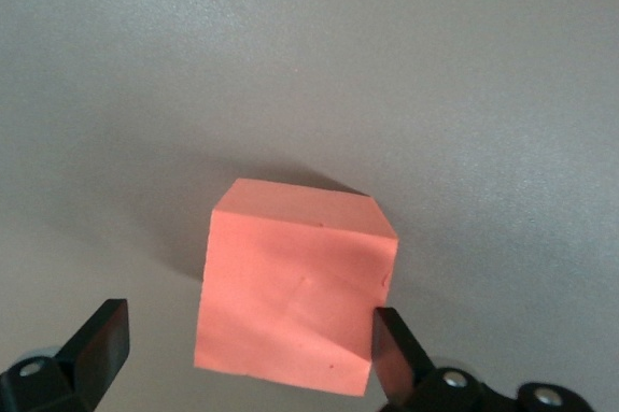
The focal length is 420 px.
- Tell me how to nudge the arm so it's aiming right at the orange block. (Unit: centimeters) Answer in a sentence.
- The offset is 1.8 centimetres to the right and 3.1 centimetres up.
